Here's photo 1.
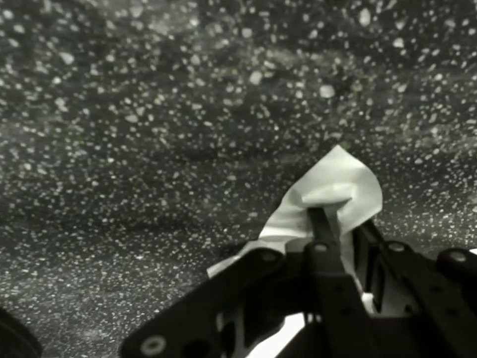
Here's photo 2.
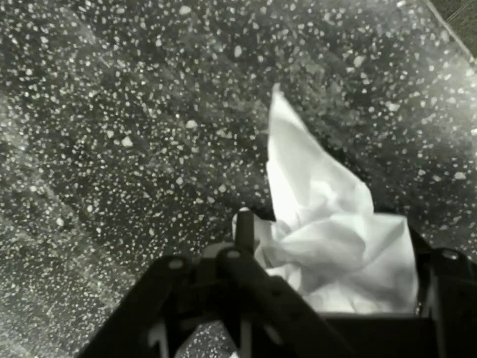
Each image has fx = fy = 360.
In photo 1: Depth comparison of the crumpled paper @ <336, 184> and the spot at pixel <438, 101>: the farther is the crumpled paper @ <336, 184>.
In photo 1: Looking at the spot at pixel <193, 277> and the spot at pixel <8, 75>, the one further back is the spot at pixel <193, 277>.
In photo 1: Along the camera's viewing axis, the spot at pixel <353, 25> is 4 in out.
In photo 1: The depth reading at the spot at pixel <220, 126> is 5 in.
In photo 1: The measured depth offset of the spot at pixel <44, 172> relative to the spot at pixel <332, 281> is 2 in.
